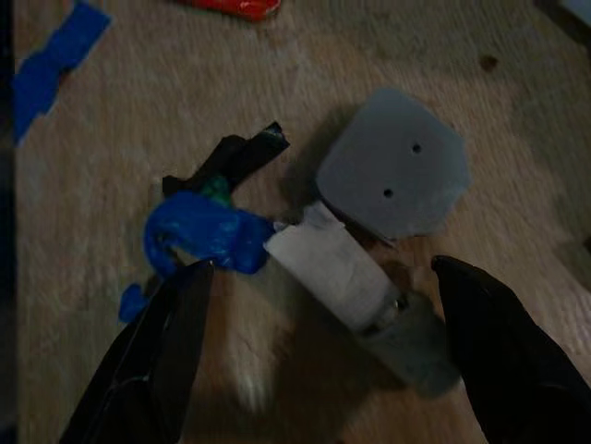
[request] what is distance of the white paper roll at pixel x=327, y=269 to the camera
I need it in inches. Tell me briefly.
[reply] 4.1 in or so.
[request] Depth estimate for the blue tape wad at pixel x=199, y=237, please. I need it in inches. Tell me briefly.
[reply] Maybe 4.4 in.
[request] Estimate the distance from the camera to point x=44, y=80. I need it in inches. Tell me briefly.
[reply] The camera is 5.5 in from point x=44, y=80.
[request] how far away is point x=461, y=383 from the camera in this shot
I need it in inches. Tell me briefly.
[reply] It's roughly 4.4 in from the lens.
[request] What's the z-distance of point x=172, y=32 from the camera (inches)? Tell me briefly.
[reply] I'd estimate 5.7 in.
[request] Which one is more distant from the lens: point x=546, y=285 or point x=115, y=394? Tell me briefly.
[reply] Point x=546, y=285, by depth.
[request] Guess how far point x=509, y=56 is from the lens. I need it in inches. Tell me briefly.
[reply] Maybe 5.6 in.
[request] Please tell me the depth of point x=18, y=19 as seen from the camera. I need it in inches. Tell me briefly.
[reply] Maybe 5.8 in.
